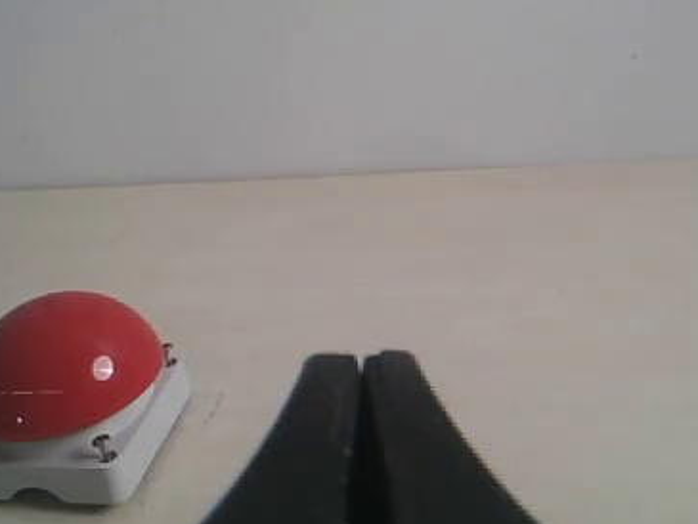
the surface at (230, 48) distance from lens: 66.4 cm
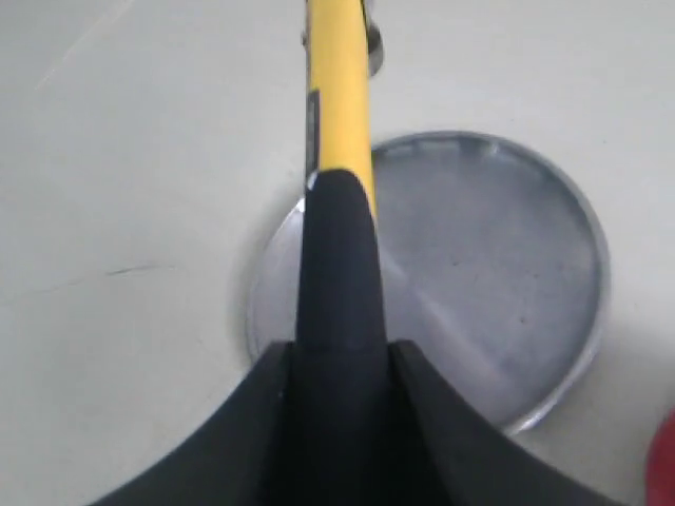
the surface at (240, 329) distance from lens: 34.4 cm
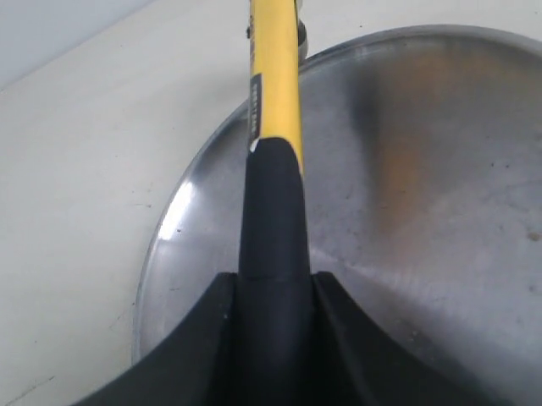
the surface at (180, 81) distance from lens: 30.9 cm
